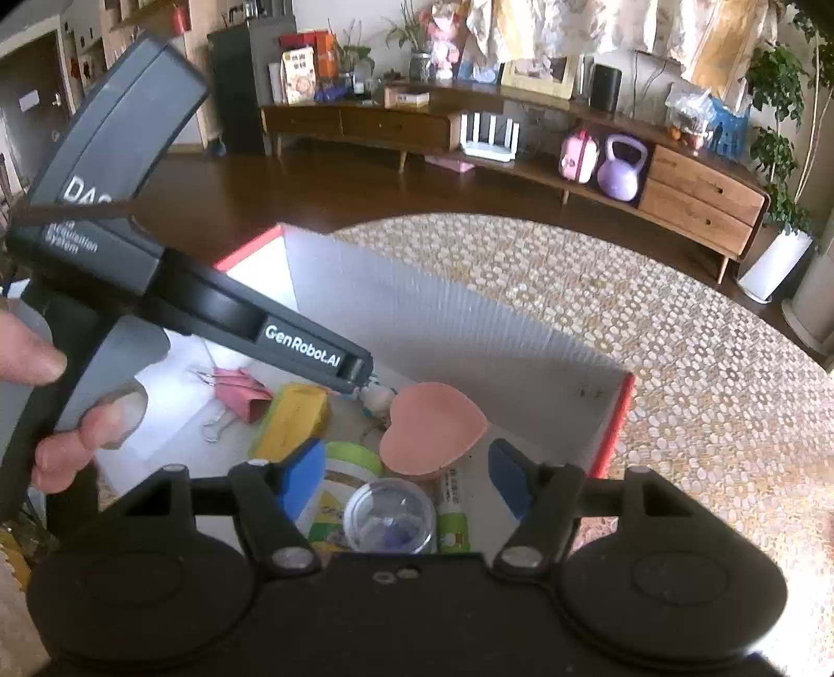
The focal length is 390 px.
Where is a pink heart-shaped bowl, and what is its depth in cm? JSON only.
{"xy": [436, 424], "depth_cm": 24.3}
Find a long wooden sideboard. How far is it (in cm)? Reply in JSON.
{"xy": [702, 196], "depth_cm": 105.9}
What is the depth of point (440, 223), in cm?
49.0
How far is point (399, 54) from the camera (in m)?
1.532
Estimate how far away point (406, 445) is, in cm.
23.6
